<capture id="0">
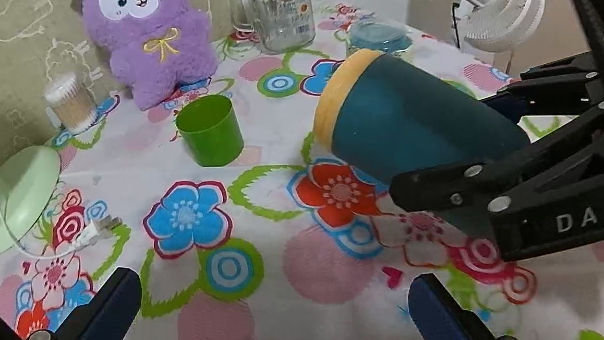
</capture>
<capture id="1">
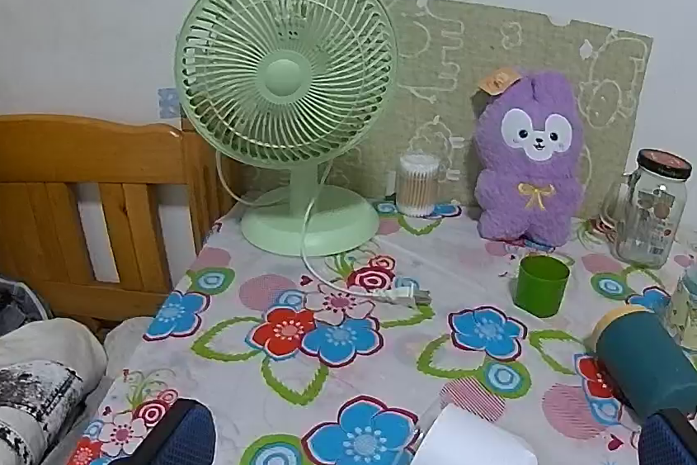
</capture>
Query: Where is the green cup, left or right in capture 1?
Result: Right
